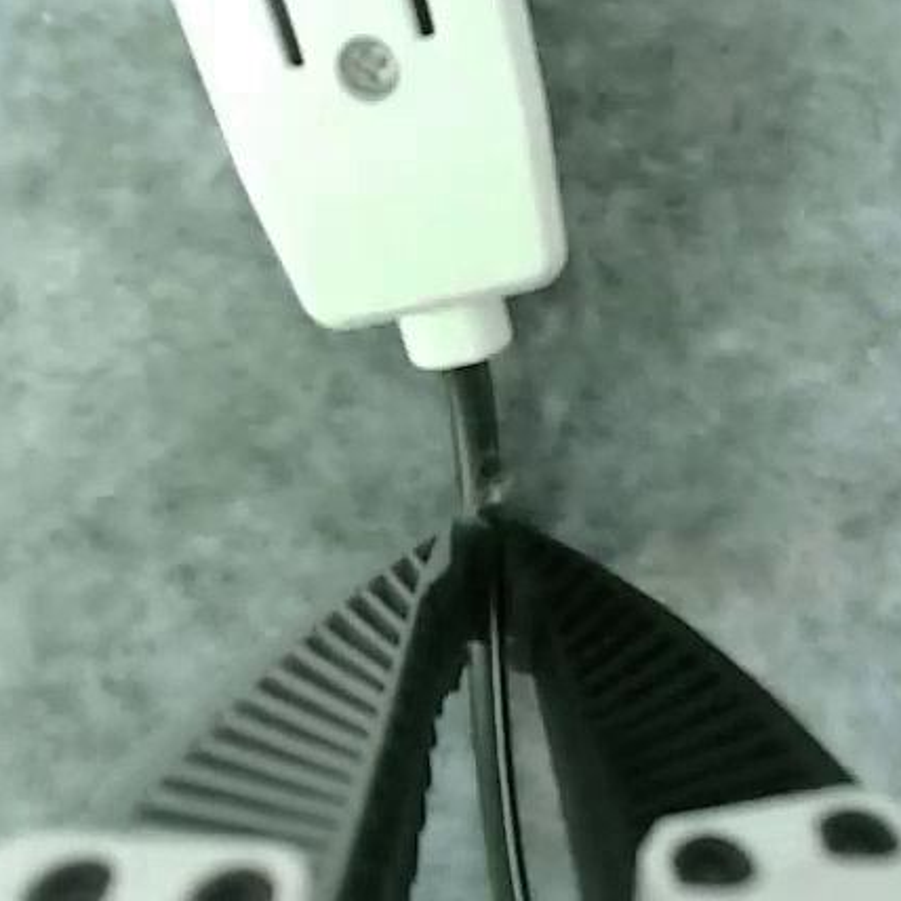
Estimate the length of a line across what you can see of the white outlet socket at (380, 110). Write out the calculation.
Real span ≈ 2.9 cm
Edge pixels: (229, 141), (540, 78)
Span in pixels = √((540 - 229)² + (141 - 78)²) = 317 px
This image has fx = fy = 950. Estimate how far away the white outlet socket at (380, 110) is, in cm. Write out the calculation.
Distance from the camera = focal length · real span / span in pixels = 950 · 2.9 / 317 = 8.7 cm
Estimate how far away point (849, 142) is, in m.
0.114
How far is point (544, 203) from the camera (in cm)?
9.1
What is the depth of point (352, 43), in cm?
8.3
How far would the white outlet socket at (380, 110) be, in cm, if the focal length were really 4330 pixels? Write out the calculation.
Distance from the camera = focal length · real span / span in pixels = 4330 · 2.9 / 317 = 39.6 cm
